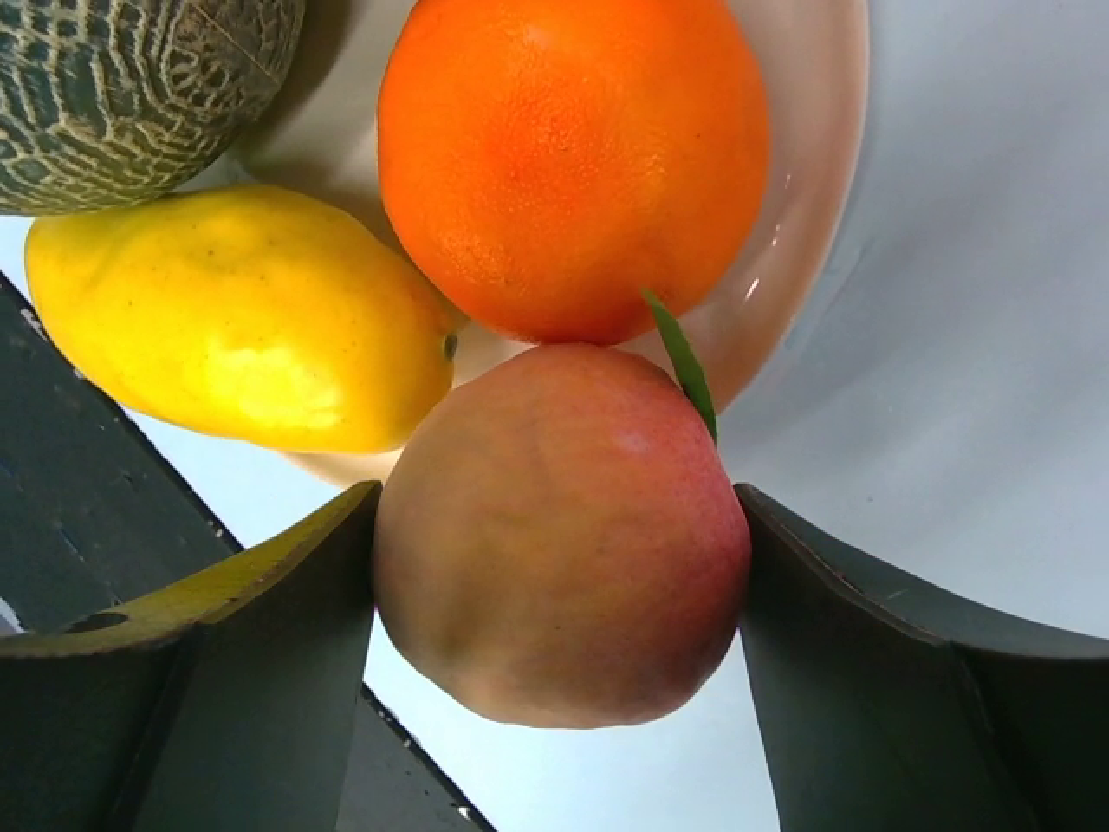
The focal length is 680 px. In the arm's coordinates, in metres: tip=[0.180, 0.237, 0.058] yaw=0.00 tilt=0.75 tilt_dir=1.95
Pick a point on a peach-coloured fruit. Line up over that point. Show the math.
Peach-coloured fruit: at (564, 555)
Going straight down, the gripper lands at: (556, 497)
Gap right in the image ~ 0.016 m
Gap up in the image ~ 0.006 m (measured parallel to the ground, though from here the point appears below the landing spot)
Image right, in the arm's axes = (cos(yaw), sin(yaw)) = (cos(0.00), sin(0.00)) = (1.000, 0.000)
Image up, in the arm's axes = (-sin(yaw), cos(yaw)) = (0.000, 1.000)
Move = gap right * image right + gap up * image up = 0.016 * (1.000, 0.000) + 0.006 * (0.000, 1.000) = (0.016, 0.006) m
Goal = tip + move = (0.180, 0.237) + (0.016, 0.006) = (0.196, 0.243) m
Distance to move = sqrt(0.016**2 + 0.006**2) = 0.017 m
Lined up before moving (within 0.02 m)? 0.017 < 0.02, so yes
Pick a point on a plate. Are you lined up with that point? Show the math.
Plate: at (815, 208)
Going straight down, the gripper lands at: (556, 497)
Gap right in the image ~ 0.050 m
Gap up in the image ~ 0.062 m
Image right, in the arm's axes = (cos(yaw), sin(yaw)) = (cos(0.00), sin(0.00)) = (1.000, 0.000)
Image up, in the arm's axes = (-sin(yaw), cos(yaw)) = (0.000, 1.000)
Move = gap right * image right + gap up * image up = 0.050 * (1.000, 0.000) + 0.062 * (0.000, 1.000) = (0.050, 0.062) m
Goal = tip + move = (0.180, 0.237) + (0.050, 0.062) = (0.230, 0.299) m
Distance to move = sqrt(0.050**2 + 0.062**2) = 0.080 m
Lined up (within 0.02 m)? 0.080 >= 0.02, so no
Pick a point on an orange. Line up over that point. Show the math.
Orange: at (572, 156)
Going straight down, the gripper lands at: (556, 497)
Gap right in the image ~ 0.013 m
Gap up in the image ~ 0.066 m
Image right, in the arm's axes = (cos(yaw), sin(yaw)) = (cos(0.00), sin(0.00)) = (1.000, 0.000)
Image up, in the arm's axes = (-sin(yaw), cos(yaw)) = (0.000, 1.000)
Move = gap right * image right + gap up * image up = 0.013 * (1.000, 0.000) + 0.066 * (0.000, 1.000) = (0.013, 0.066) m
Goal = tip + move = (0.180, 0.237) + (0.013, 0.066) = (0.193, 0.303) m
Distance to move = sqrt(0.013**2 + 0.066**2) = 0.067 m
Lined up before moving (within 0.02 m)? 0.067 >= 0.02, so no
